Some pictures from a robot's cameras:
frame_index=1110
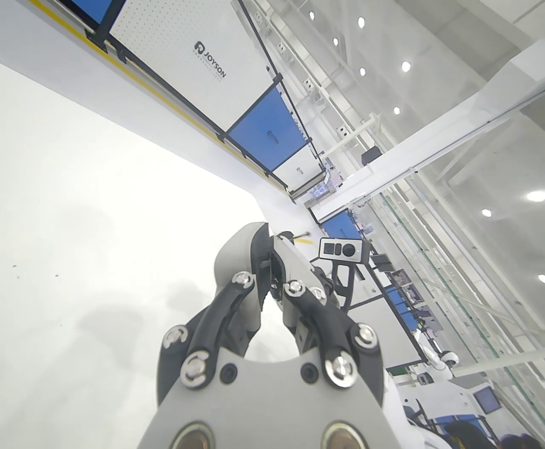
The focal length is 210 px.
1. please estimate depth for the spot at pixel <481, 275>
139.4 inches
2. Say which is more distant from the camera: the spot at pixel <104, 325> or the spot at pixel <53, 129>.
The spot at pixel <53, 129>
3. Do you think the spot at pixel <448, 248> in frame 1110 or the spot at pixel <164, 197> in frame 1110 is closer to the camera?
The spot at pixel <164, 197> in frame 1110
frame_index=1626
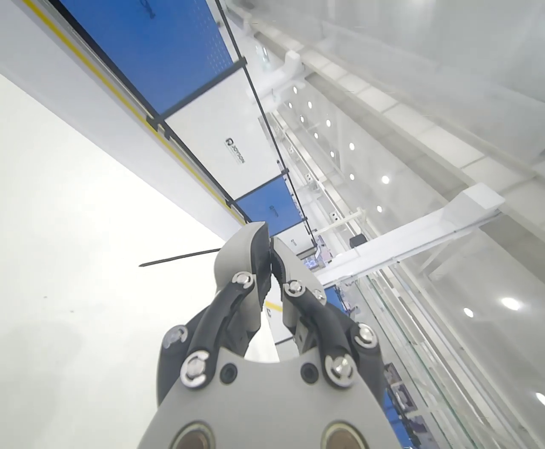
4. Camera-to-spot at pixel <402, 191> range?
141.4 inches
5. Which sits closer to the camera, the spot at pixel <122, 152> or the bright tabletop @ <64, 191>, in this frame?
The bright tabletop @ <64, 191>
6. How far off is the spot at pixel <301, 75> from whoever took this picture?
184.7 inches
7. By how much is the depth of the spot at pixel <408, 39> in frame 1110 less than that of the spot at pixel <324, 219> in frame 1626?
84.9 inches
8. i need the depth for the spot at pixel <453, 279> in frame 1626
132.3 inches
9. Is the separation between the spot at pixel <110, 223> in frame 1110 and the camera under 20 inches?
Yep
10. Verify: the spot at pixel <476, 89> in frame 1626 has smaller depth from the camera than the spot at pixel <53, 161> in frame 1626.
Nope
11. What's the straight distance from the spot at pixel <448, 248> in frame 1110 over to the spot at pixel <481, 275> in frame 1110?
27.8 inches
